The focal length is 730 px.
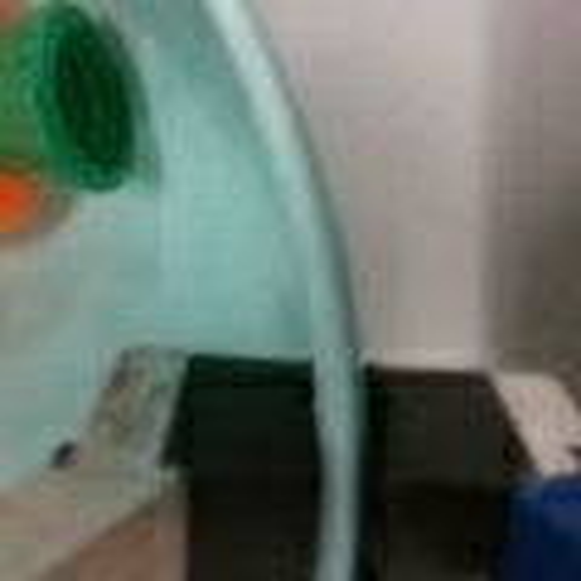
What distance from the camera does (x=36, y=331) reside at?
4.37 inches

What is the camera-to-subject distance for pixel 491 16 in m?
0.207

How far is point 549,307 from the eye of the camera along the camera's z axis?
22.9 cm

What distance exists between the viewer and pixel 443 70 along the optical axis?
21.1 cm

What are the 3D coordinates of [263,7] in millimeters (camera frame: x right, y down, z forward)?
(-14, -86, 207)

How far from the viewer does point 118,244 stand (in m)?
0.103

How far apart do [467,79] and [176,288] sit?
0.473 feet

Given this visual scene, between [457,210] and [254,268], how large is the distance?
5.65 inches

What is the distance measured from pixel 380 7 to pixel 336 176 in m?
0.048

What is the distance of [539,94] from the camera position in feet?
0.697

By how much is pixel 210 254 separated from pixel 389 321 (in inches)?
5.61

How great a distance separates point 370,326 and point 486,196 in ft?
0.174

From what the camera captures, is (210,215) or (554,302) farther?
(554,302)

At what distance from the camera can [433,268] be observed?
0.743 ft

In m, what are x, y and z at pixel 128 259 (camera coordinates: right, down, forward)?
(-0.026, -0.008, 0.102)

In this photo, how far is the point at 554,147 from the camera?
0.710ft

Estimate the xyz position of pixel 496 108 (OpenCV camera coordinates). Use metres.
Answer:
(0.053, -0.059, 0.214)

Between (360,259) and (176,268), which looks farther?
(360,259)

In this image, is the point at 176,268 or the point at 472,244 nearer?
the point at 176,268

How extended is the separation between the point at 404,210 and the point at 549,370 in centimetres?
7.0

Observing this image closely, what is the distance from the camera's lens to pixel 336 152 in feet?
0.714
